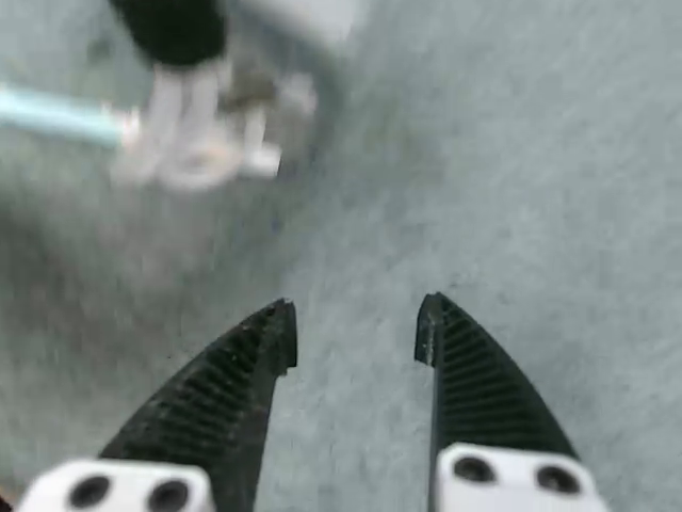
[request] Checking: how far is the marker seen at (x=59, y=114) from my camera right now?
[reply] 0.213 m
[request] dist the spot at pixel (x=584, y=176) to the marker seen at (x=59, y=114)?
[reply] 0.260 m
[request] How much distance lies between the spot at pixel (x=574, y=251) and the spot at pixel (x=595, y=454), point to point?
[reply] 0.118 m
[request] I'd like the distance from the camera to the spot at pixel (x=584, y=176).
[reply] 0.260 m
[request] which of the spot at pixel (x=574, y=251) and the spot at pixel (x=92, y=224) does the camera see from farther away
[reply] the spot at pixel (x=574, y=251)
[request] How far is the spot at pixel (x=180, y=159) from me, looking through this camera?
[reply] 0.227 m
